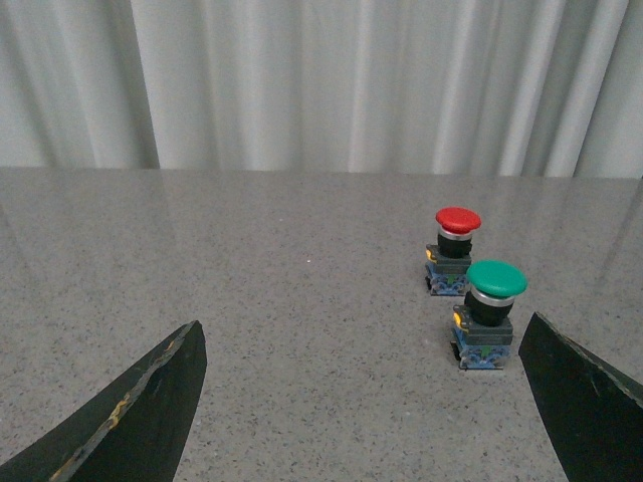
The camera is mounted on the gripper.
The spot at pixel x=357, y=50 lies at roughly 58 centimetres from the camera.
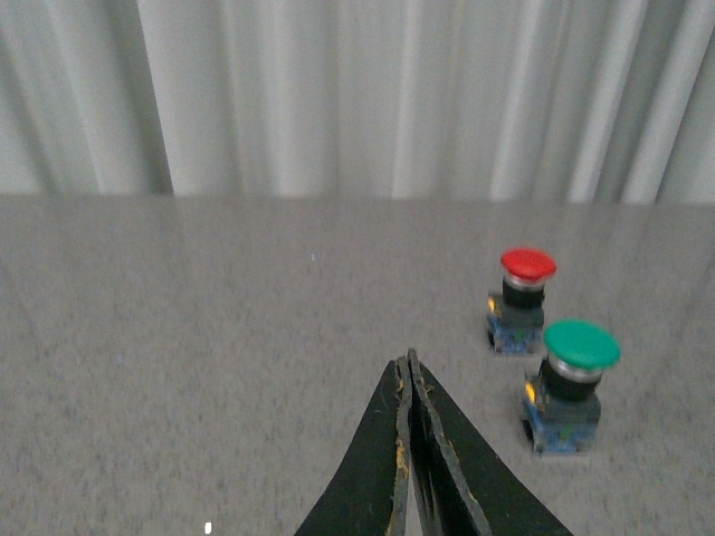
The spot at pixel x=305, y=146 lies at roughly 61 centimetres from the camera.
